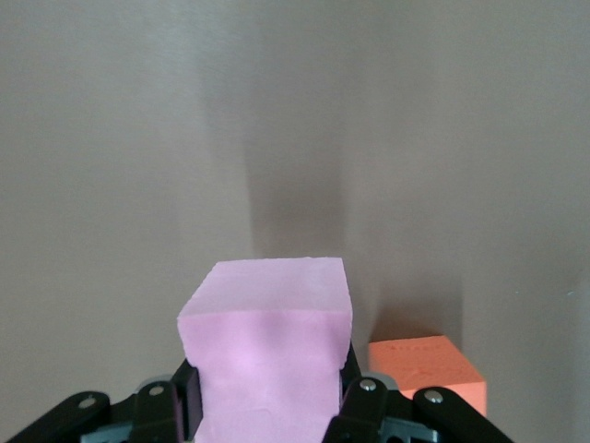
### Distance of pixel (177, 234) from the lens?
24.7 cm

### which of the orange block at (429, 369) and the pink block at (267, 350) does the camera see from farther away
the orange block

### Camera-to-pixel (553, 41) range?
23.1 cm

